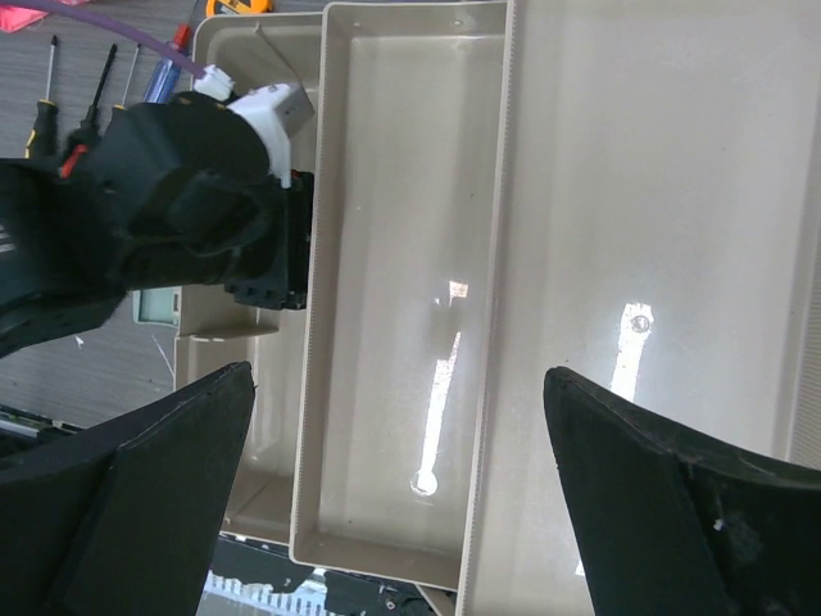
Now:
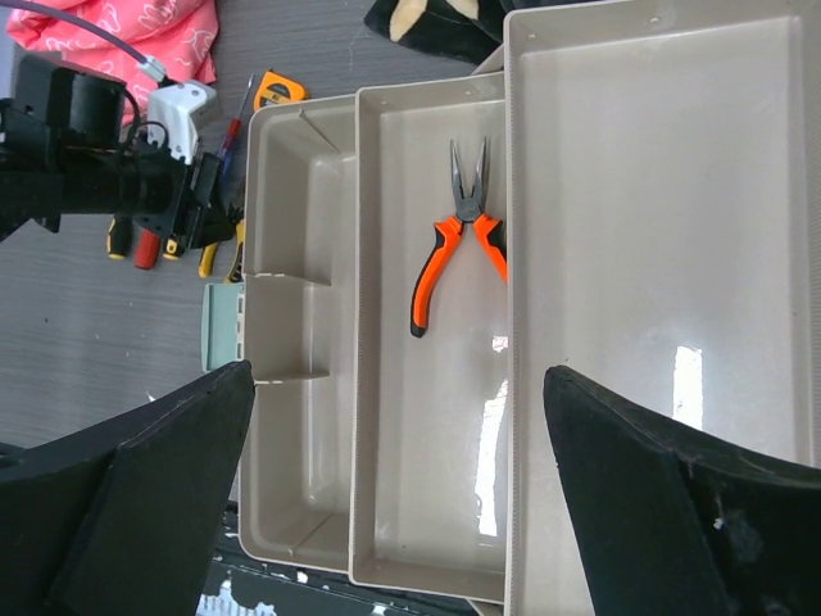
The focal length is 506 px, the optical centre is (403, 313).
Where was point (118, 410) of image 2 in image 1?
[39, 353]
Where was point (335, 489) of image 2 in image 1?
[279, 450]
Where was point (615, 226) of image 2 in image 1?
[610, 199]
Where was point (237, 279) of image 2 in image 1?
hidden
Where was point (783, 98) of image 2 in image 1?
[812, 68]
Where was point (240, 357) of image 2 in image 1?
[176, 310]
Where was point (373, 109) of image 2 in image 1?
[344, 32]
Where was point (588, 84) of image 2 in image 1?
[597, 28]
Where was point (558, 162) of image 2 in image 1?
[555, 118]
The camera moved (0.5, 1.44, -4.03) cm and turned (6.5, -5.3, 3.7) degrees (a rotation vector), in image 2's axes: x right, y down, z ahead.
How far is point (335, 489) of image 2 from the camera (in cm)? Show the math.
In image 1: (279, 450)
Lens distortion: small
Corrected for the turn = (279, 450) rotated by (-6.5, 5.3, -3.7) degrees = (335, 517)
Disparity in y = 517 − 489 = 28 px
Pixels from centre = 517 − 313 = 204 px
Depth = (focal length × move down − pixels from centre × move ahead) / disparity = (506 × 1.44 − 204 × (-4.03)) / 28 = (728.64 − (-822.12)) / 28 = 1550.76 / 28 = 55.4 cm
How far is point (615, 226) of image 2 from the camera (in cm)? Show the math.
In image 1: (610, 199)
Lens distortion: small
Corrected for the turn = (610, 199) rotated by (-6.5, 5.3, -3.7) degrees = (656, 240)
Disparity in x = 656 − 615 = 41 px
Pixels from centre = 656 − 403 = 253 px
Depth = (focal length × move right − pixels from centre × move ahead) / disparity = (506 × 0.5 − 253 × (-4.03)) / 41 = (253 − (-1019.59)) / 41 = 1272.59 / 41 = 31.0 cm
